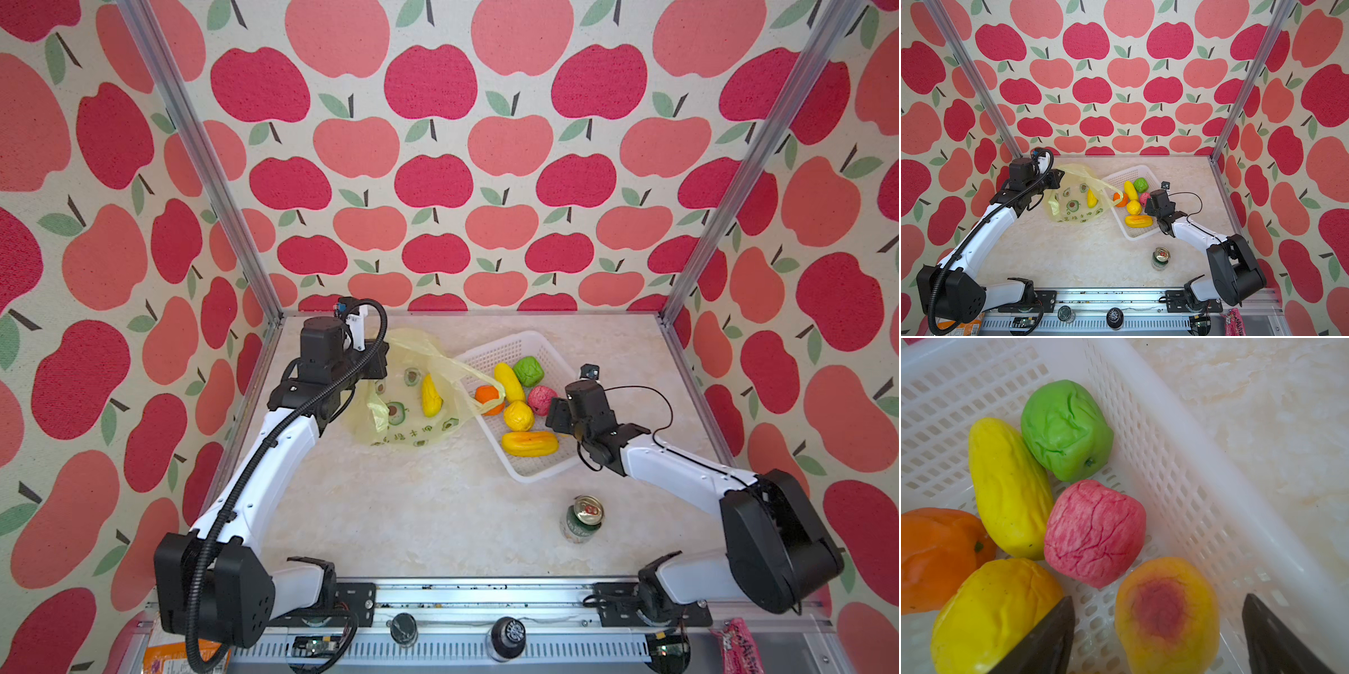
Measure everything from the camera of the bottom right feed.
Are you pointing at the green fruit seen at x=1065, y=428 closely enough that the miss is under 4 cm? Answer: No.
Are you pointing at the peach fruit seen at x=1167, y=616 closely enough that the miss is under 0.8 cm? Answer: No.
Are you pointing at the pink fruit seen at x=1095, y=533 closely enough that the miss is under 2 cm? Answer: No.
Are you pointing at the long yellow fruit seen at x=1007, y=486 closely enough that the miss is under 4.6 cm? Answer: No.
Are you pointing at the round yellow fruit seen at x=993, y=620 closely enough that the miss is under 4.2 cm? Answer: No.
